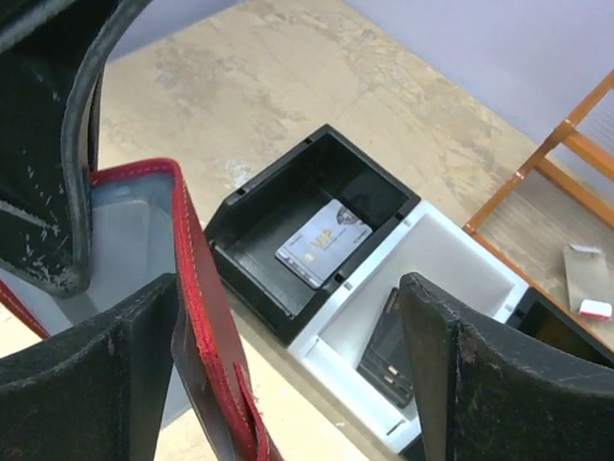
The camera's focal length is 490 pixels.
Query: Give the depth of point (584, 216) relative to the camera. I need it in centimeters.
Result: 59.0 centimetres.
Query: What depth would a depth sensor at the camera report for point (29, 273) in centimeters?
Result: Its depth is about 14.9 centimetres.
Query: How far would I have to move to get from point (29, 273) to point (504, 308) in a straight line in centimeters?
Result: approx 37.5 centimetres
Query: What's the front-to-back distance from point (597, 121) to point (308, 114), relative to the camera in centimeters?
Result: 8.4 centimetres.
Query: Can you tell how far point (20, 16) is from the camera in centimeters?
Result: Looks like 8.5 centimetres.
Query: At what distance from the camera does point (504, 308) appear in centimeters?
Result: Looks like 41.8 centimetres.
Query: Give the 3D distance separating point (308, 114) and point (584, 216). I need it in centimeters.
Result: Best guess: 35.7 centimetres.
